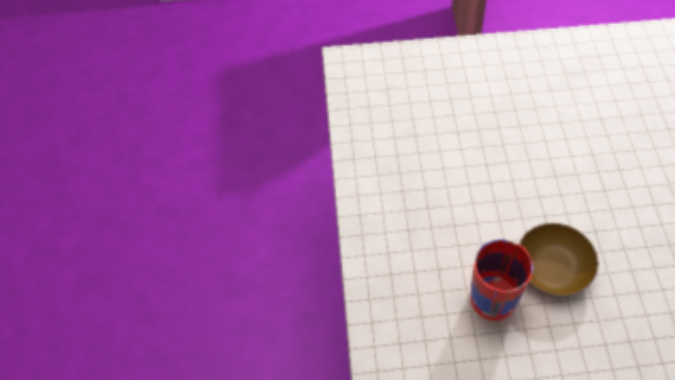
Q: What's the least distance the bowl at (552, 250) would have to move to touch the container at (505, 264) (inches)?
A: 0.6
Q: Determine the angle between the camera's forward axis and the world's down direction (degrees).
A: 33
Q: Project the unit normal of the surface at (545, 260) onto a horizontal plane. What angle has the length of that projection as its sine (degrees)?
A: 0
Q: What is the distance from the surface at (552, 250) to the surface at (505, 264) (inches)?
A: 4.9
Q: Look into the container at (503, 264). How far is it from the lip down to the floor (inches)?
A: 4.9
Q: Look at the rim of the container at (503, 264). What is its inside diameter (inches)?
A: 3.5
